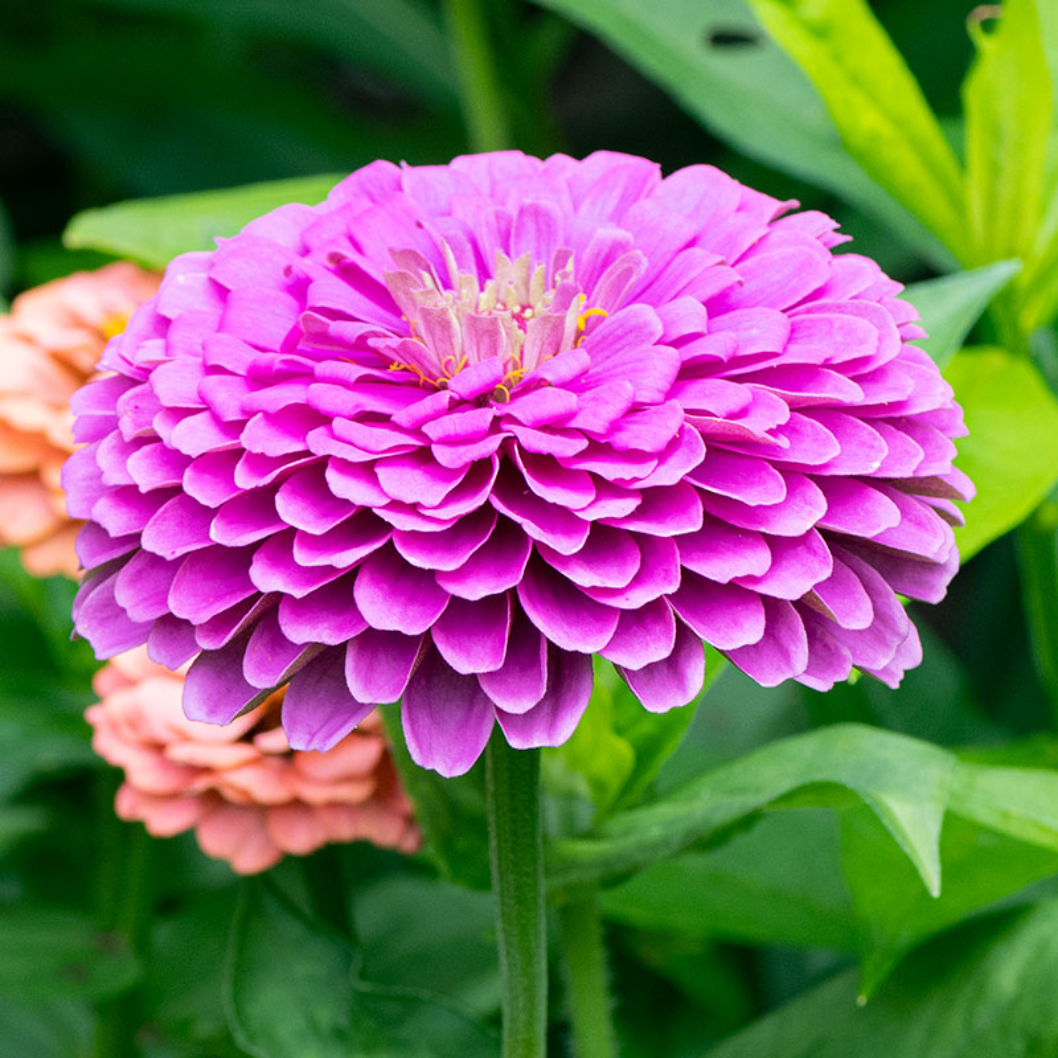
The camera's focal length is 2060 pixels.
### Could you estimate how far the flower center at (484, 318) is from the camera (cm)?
22.1 centimetres

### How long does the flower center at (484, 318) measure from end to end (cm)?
2.5 centimetres

